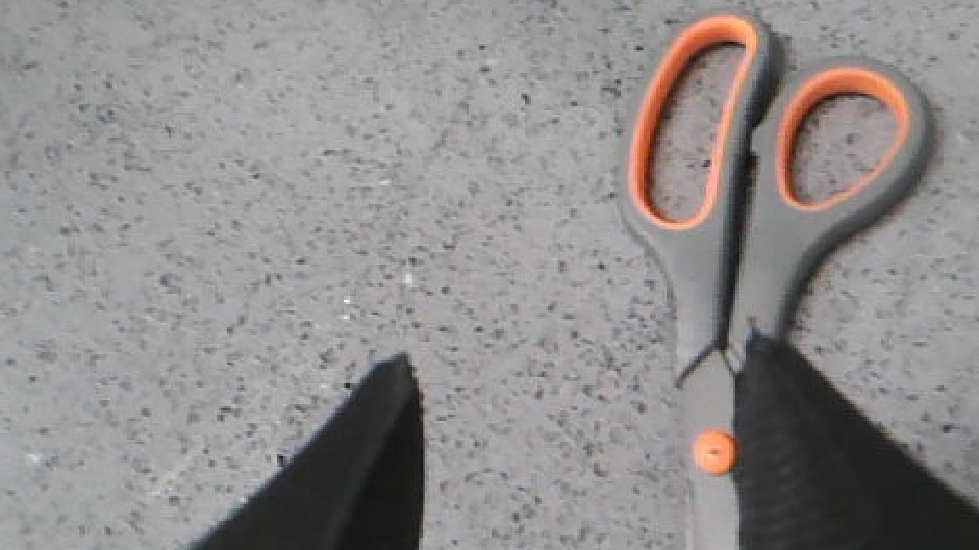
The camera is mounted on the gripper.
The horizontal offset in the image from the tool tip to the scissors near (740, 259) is four centimetres to the right.
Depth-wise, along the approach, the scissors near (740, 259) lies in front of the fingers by thirteen centimetres.
